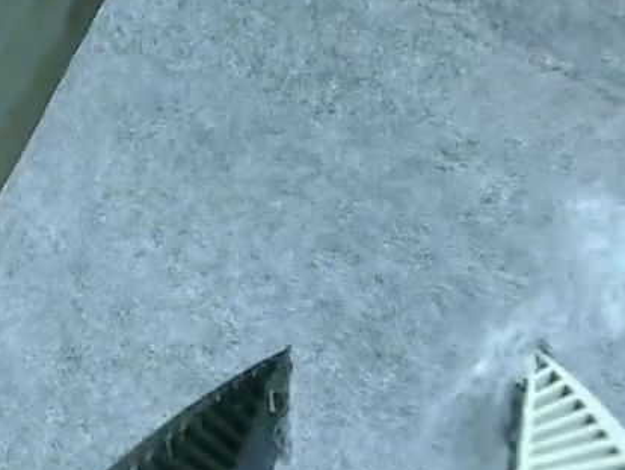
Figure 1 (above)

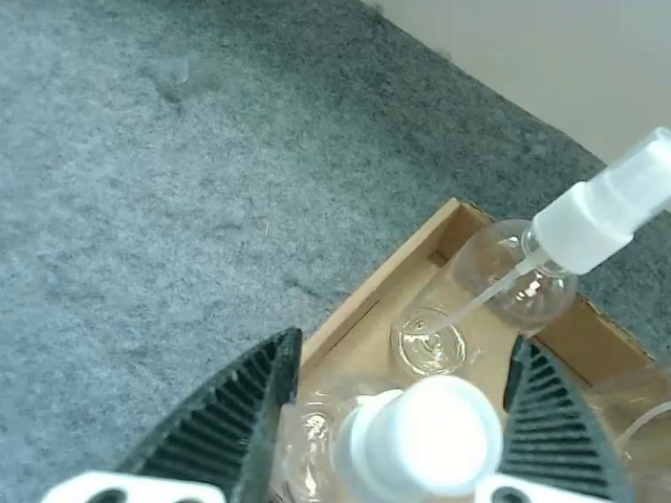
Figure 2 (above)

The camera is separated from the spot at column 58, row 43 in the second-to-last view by 36.4 cm.
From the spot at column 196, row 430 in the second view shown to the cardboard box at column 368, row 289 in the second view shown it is 11.7 cm.
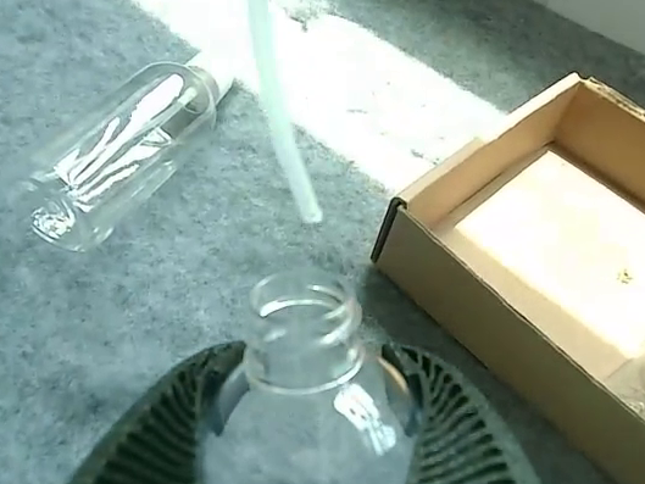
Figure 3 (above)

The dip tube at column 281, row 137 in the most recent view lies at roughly 28.1 cm from the camera.
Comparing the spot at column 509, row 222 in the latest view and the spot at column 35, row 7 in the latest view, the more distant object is the spot at column 35, row 7 in the latest view.
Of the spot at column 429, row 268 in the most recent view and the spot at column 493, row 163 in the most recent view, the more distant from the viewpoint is the spot at column 493, row 163 in the most recent view.
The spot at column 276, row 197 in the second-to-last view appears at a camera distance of 25.9 cm.
